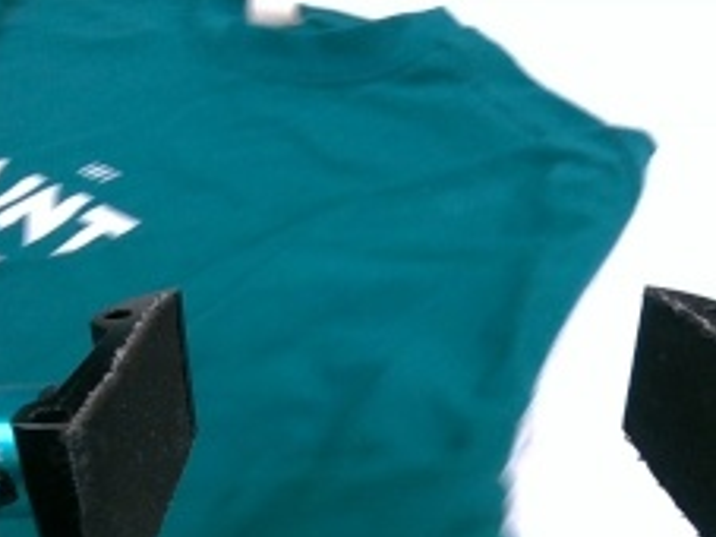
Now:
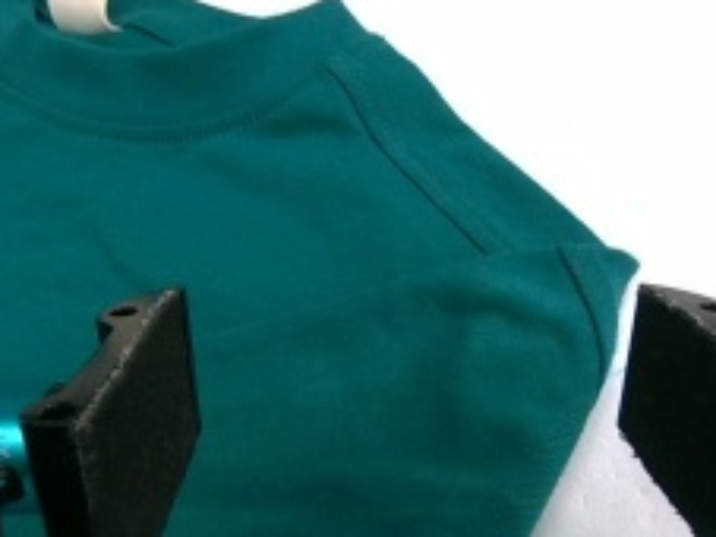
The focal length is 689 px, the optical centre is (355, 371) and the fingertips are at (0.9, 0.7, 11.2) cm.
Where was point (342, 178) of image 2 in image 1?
[457, 104]
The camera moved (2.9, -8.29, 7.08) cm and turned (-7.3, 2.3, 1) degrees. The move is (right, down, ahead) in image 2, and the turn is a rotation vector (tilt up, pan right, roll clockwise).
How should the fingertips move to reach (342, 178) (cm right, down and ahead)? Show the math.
Match in image 1: (457, 104)
Lens distortion: small
Corrected for the turn = (457, 104) rotated by (7.3, -2.3, -1) degrees = (428, -3)
Parallax in y = -3 − 178 = -181 px
Pixels from centre = -3 − 371 = -374 px
Depth = (focal length × move down − pixels from centre × move ahead) / parallax = (689 × (-8.29) − (-374) × 7.08) / (-181) = (-5711.81 − (-2647.92)) / (-181) = -3063.89 / (-181) = 16.9 cm
Right of the camera = (x − centre x) × depth / focal length = (342 − 355) × 16.9 / 689 = -0.3 cm
Down from the camera = (y − centre y) × depth / focal length = (178 − 371) × 16.9 / 689 = -4.7 cm
From the fingertips = (right, down, depth) − fingertips = (-0.3, -4.7, 16.9) − (0.9, 0.7, 11.2) = (-1.2, -5.4, 5.7) cm
Is that point where the fingertips would close? no
